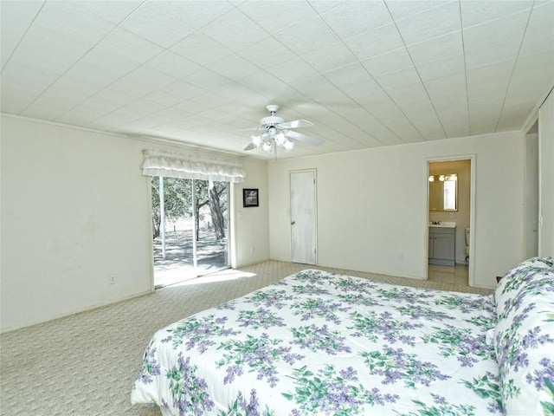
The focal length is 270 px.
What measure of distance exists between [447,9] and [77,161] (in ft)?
13.1

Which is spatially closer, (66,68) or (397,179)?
(66,68)

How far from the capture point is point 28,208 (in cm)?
307

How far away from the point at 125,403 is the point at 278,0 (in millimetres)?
2689

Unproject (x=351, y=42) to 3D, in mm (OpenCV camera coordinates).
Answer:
(459, -1023, 1689)

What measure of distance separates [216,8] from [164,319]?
3180 millimetres

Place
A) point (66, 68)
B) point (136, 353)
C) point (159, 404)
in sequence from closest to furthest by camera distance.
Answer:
1. point (159, 404)
2. point (66, 68)
3. point (136, 353)

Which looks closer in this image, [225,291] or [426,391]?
[426,391]

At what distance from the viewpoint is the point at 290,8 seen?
4.54ft

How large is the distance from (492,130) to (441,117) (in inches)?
48.8

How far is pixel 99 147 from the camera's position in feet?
12.0

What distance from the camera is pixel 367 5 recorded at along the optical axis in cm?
138

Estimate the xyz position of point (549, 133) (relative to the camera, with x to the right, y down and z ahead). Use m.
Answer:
(2.39, -0.65, 2.39)

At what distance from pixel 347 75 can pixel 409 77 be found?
51cm

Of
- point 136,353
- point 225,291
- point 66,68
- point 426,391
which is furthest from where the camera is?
point 225,291

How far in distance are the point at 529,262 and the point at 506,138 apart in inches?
109

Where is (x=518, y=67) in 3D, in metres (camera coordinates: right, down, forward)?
(1.78, -1.04, 2.01)

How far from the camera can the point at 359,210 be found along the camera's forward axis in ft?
17.0

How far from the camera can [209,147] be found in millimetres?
4805

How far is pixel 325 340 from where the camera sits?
5.11 ft

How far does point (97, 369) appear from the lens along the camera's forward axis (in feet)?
7.54

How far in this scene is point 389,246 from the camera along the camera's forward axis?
4.90m

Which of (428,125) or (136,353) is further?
(428,125)
